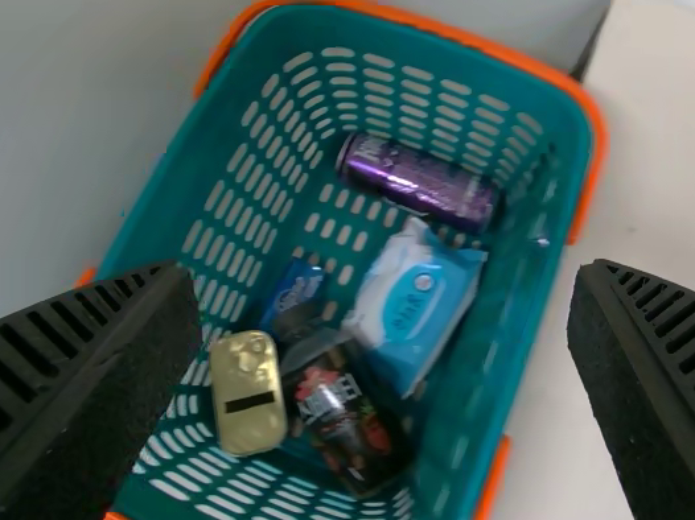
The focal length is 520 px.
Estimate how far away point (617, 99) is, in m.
0.42
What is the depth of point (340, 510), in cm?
40.3
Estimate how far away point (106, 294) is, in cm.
9.9
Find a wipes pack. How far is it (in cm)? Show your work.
Location: (418, 287)
Endpoints: (365, 277), (452, 329)
Size in pixels = sqrt((452 - 365)^2 + (329 - 277)^2) = 101 px
Actual size ≈ 9.4 cm
Depth = focal length * actual size / size in pixels = 520 * 9.4 / 101 = 48.4 cm
